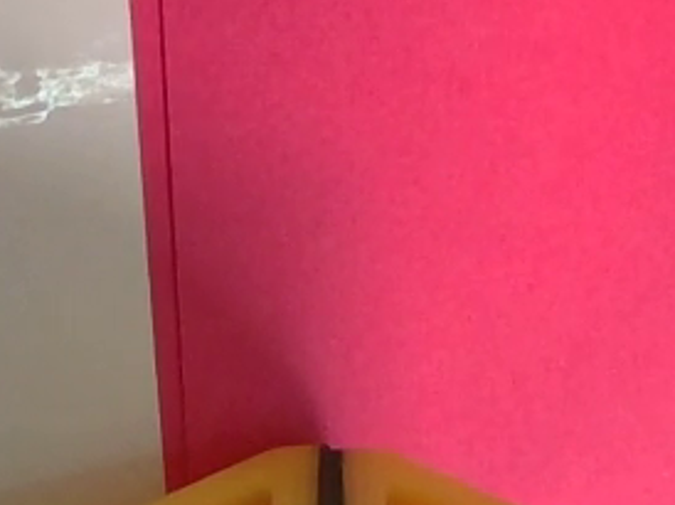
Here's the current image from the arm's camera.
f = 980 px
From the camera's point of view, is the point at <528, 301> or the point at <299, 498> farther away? The more distant is the point at <528, 301>.
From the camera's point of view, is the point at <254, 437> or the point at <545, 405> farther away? The more distant is the point at <545, 405>.
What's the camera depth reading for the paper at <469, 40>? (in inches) 4.0 inches, roughly.
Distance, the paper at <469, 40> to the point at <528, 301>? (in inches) approx 1.2 inches
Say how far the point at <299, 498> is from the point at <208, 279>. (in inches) Approximately 0.8 inches.
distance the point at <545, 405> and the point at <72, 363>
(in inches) Estimated: 2.3 inches.
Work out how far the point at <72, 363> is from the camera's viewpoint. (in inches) It's 3.3 inches away.
